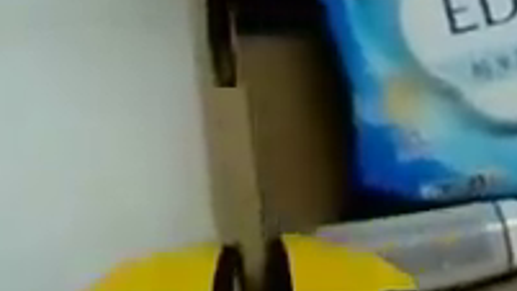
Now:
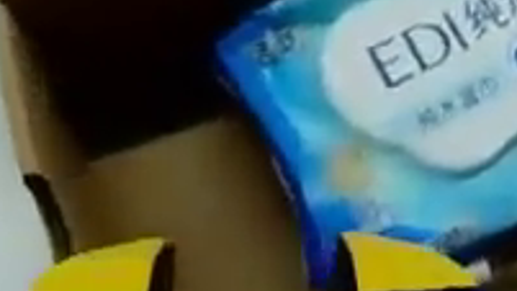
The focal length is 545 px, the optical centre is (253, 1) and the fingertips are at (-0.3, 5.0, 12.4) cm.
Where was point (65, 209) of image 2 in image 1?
[233, 32]
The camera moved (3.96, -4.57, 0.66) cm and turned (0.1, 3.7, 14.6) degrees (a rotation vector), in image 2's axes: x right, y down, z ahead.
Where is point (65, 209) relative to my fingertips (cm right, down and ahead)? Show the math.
In image 1: (233, 32)
Lens distortion: too large to triangulate
Estimated depth ≈ 13.9 cm
Right of the camera ≈ -5.3 cm
Down from the camera ≈ 5.9 cm
From the fingertips = (right, down, depth) - fingertips = (-5.3, 5.9, 13.9) - (-0.3, 5.0, 12.4) = (-5.0, 0.9, 1.5) cm
Between the fingers? no
